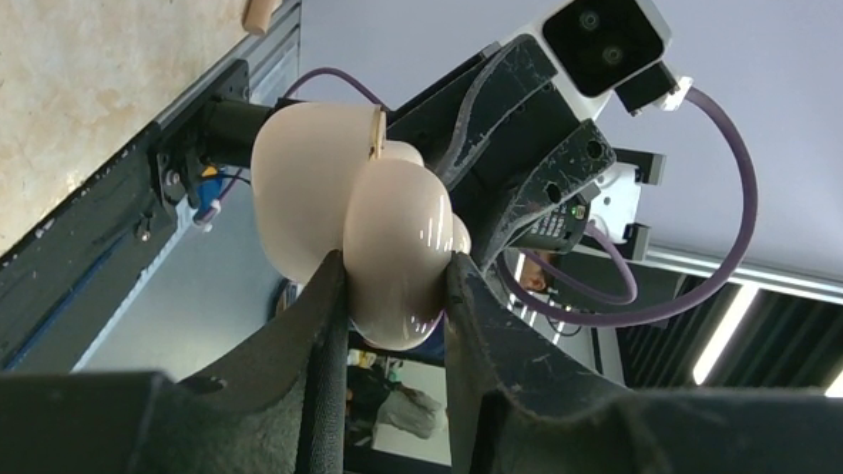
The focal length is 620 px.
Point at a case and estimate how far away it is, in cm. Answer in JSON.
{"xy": [321, 180], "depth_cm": 13.7}
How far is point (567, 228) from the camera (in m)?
0.334
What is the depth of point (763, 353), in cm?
275.1
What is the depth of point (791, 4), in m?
0.724
